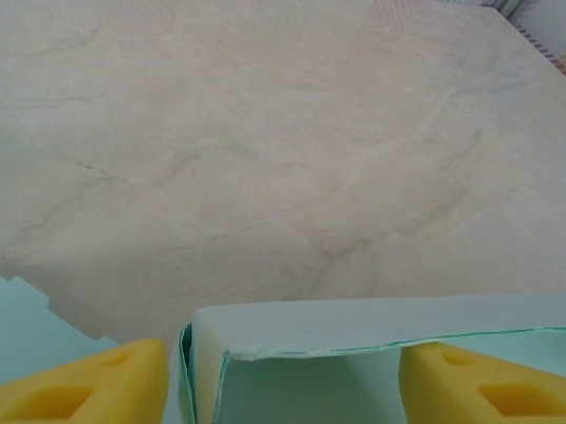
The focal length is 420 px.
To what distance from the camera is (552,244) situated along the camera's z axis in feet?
1.082

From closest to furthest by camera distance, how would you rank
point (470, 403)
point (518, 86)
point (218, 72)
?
point (470, 403)
point (218, 72)
point (518, 86)

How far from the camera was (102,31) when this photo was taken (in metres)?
0.318

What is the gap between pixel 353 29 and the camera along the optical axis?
44.4 cm

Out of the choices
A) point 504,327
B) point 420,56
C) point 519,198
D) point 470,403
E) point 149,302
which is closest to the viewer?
point 470,403

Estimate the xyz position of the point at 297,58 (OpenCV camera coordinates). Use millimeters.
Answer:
(14, -140, 377)

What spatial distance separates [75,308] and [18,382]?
135mm

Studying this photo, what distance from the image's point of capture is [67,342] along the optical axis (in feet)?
0.605

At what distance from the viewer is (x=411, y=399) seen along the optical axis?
0.089 metres

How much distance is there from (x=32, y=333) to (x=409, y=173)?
0.885ft

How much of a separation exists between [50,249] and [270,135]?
0.163 meters

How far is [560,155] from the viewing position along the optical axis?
417 mm

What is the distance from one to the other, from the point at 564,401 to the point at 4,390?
0.090 meters

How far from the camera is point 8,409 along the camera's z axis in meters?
0.064

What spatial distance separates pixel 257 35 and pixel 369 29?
0.479 feet

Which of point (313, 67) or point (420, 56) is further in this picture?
point (420, 56)

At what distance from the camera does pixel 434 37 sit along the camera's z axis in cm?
49.4

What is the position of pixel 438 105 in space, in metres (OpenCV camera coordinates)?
(0.152, -0.105, 0.404)

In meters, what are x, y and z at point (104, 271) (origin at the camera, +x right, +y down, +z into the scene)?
(-0.090, 0.030, 0.209)

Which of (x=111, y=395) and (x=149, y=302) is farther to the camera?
(x=149, y=302)

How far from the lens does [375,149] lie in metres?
0.333

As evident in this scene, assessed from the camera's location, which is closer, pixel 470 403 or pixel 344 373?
pixel 470 403

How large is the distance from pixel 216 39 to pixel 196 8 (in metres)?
0.046
